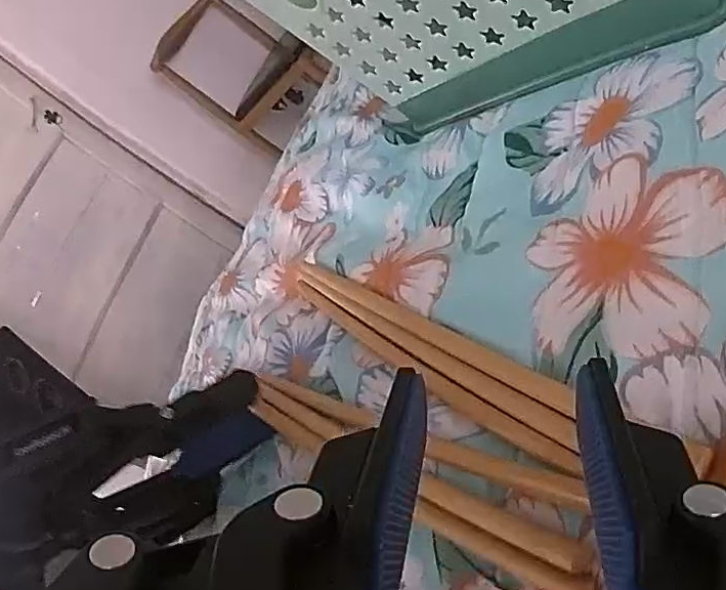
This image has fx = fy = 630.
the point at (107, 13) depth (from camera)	170.3 cm
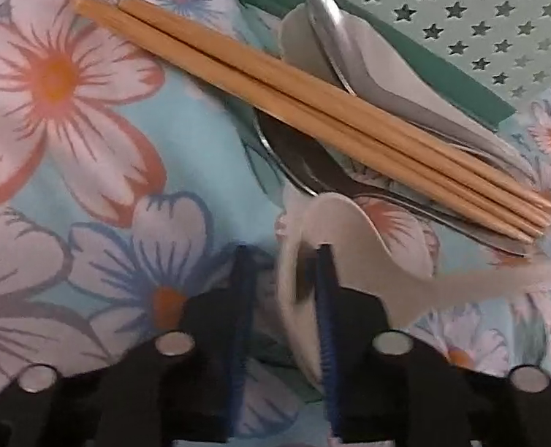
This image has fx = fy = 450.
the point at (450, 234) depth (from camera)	17.3 cm
